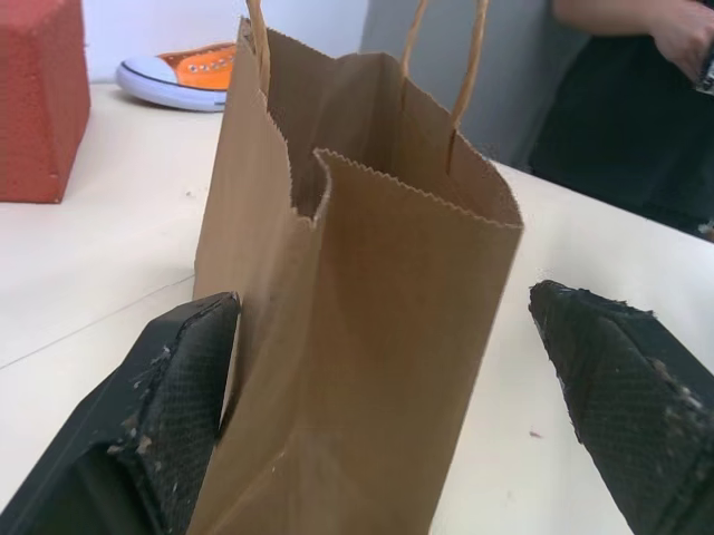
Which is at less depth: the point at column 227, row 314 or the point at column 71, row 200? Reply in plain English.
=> It looks like the point at column 227, row 314 is nearer.
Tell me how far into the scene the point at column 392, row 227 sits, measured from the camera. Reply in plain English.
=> That's 3.7 in.
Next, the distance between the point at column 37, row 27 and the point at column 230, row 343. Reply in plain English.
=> Best guess: 11.3 in.
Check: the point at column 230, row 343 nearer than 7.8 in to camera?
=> yes
